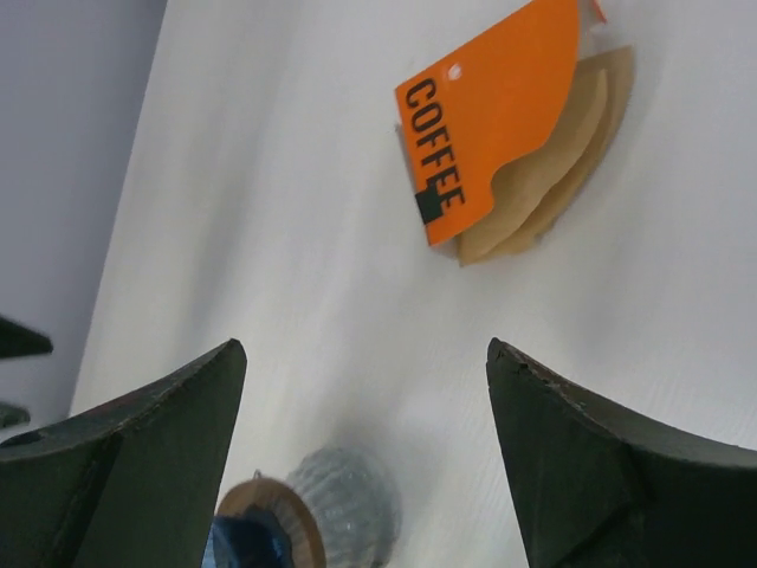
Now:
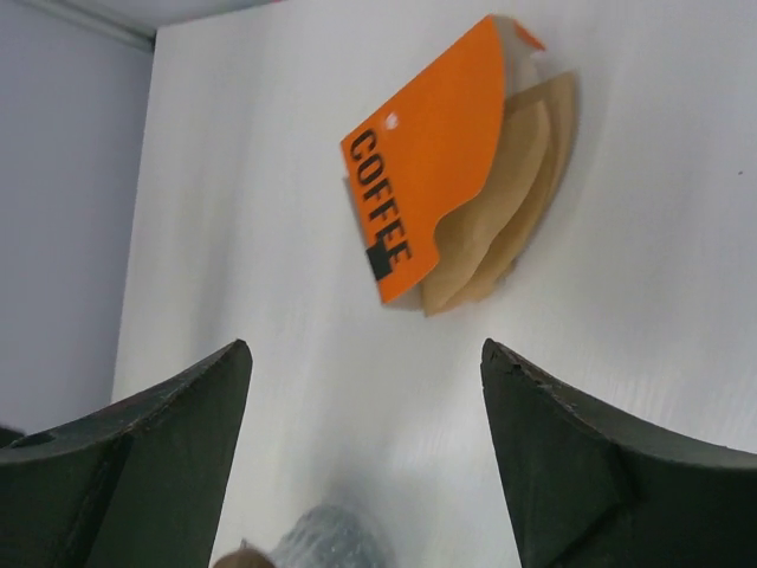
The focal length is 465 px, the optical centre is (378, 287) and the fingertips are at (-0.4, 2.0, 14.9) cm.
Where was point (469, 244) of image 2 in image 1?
[518, 197]
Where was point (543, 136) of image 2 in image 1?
[600, 103]
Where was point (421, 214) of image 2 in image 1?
[479, 163]
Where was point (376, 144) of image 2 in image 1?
[435, 93]
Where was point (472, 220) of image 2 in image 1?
[523, 176]
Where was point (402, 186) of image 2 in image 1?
[461, 135]
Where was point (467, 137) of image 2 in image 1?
[534, 93]
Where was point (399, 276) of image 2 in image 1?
[449, 220]
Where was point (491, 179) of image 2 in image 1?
[554, 135]
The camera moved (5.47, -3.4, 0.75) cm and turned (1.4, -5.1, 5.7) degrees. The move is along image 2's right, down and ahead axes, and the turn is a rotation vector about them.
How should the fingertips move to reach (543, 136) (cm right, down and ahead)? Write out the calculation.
Match in image 1: (600, 103)
Lens distortion: small
Without the rotation = (600, 103) rotated by (-1.4, 5.1, -5.7) degrees = (631, 84)
Disparity in x = 631 - 543 = 88 px
Pixels from centre = 631 - 378 = 253 px
Depth = (focal length * move right - pixels from centre * move ahead) / disparity = (465 * 5.47 - 253 * 0.75) / 88 = (2543.55 - 189.75) / 88 = 2353.8 / 88 = 26.7 cm
Right of the camera: about 9.6 cm
Down from the camera: about -8.8 cm
Offset = (right, down, depth) - fingertips = (9.6, -8.8, 26.7) - (-0.4, 2.0, 14.9) = (10.0, -10.8, 11.8) cm
Would the fingertips close on that exact spot? no
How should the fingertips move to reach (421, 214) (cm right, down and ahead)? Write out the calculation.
Match in image 1: (479, 163)
Lens distortion: small
Without the rotation = (479, 163) rotated by (-1.4, 5.1, -5.7) degrees = (510, 161)
Disparity in x = 510 - 421 = 89 px
Pixels from centre = 510 - 378 = 132 px
Depth = (focal length * move right - pixels from centre * move ahead) / disparity = (465 * 5.47 - 132 * 0.75) / 89 = (2543.55 - 99) / 89 = 2444.55 / 89 = 27.5 cm
Right of the camera = (x - centre x) * depth / focal length = (421 - 378) * 27.5 / 465 = 2.5 cm
Down from the camera = (y - centre y) * depth / focal length = (214 - 287) * 27.5 / 465 = -4.3 cm
Offset = (right, down, depth) - fingertips = (2.5, -4.3, 27.5) - (-0.4, 2.0, 14.9) = (2.9, -6.3, 12.6) cm
Would the fingertips close on that exact spot? no
